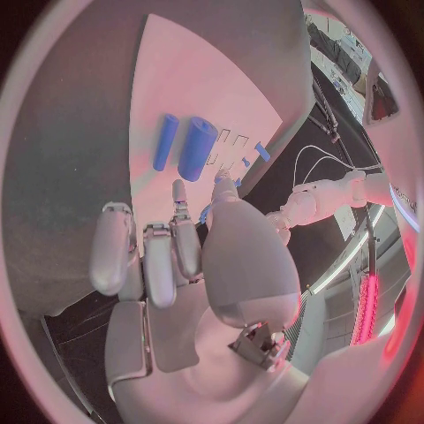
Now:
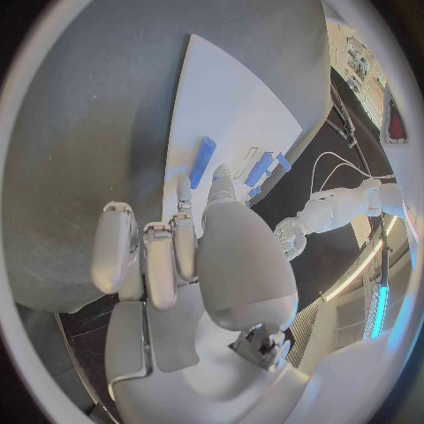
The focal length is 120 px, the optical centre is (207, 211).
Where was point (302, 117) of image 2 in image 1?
[281, 106]
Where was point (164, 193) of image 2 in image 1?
[131, 176]
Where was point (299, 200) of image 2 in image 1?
[281, 193]
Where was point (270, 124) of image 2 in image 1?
[244, 108]
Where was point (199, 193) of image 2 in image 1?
[169, 178]
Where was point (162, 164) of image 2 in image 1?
[127, 145]
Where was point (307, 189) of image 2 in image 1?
[290, 182]
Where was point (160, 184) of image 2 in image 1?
[126, 167]
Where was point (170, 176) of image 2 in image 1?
[135, 157]
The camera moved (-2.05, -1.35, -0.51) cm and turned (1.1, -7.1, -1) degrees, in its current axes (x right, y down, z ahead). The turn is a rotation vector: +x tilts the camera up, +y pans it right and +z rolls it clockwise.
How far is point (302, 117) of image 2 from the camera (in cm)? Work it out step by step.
Same point in image 1: (281, 106)
Lens distortion: too large to triangulate
Depth ≈ 19.4 cm
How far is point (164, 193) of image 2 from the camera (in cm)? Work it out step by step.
Same point in image 1: (131, 176)
Lens distortion: too large to triangulate
Depth ≈ 13.2 cm
